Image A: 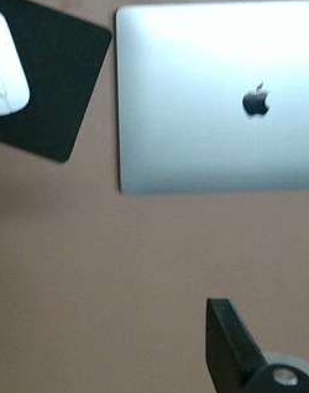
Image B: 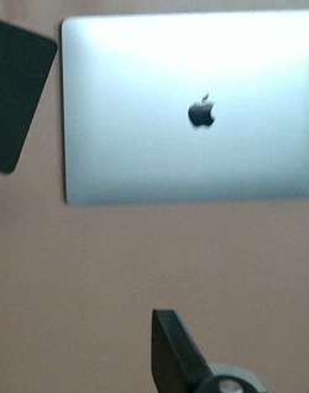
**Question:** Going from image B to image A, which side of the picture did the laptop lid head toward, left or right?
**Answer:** Right.

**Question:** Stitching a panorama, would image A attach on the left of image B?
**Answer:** Yes.

